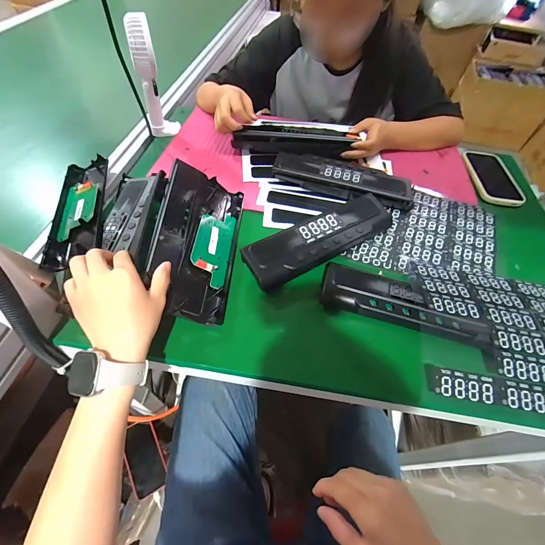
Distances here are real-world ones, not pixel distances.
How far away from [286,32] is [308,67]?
8.4 centimetres

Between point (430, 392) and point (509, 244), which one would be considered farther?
point (509, 244)

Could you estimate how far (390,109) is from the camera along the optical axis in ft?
2.307

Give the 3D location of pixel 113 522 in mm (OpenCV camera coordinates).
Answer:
(-143, 224, 262)

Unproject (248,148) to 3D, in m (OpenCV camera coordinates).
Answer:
(-0.050, -0.255, 0.604)

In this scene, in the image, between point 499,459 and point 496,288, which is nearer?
point 496,288

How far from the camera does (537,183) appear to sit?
6.829ft

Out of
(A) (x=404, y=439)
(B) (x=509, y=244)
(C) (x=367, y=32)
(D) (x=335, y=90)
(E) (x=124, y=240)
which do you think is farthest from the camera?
(A) (x=404, y=439)

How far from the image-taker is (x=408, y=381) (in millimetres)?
353

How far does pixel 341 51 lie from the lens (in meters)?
0.566

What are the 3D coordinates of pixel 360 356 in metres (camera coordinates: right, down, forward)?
(0.110, 0.106, 0.368)

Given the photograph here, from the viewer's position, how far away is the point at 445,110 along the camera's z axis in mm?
678

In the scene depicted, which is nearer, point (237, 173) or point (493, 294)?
point (493, 294)

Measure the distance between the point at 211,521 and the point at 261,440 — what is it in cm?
61.5

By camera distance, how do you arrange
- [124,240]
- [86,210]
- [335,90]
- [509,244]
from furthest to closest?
[335,90] > [509,244] > [86,210] > [124,240]

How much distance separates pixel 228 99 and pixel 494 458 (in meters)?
0.838

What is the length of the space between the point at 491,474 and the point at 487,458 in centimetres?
12.8

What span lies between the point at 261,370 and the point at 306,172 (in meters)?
0.353

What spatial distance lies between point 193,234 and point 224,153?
25.4 centimetres

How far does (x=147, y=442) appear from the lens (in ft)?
2.425

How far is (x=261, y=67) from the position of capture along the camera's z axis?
0.691m

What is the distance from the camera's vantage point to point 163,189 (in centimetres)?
44.2

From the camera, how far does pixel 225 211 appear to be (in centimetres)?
48.1
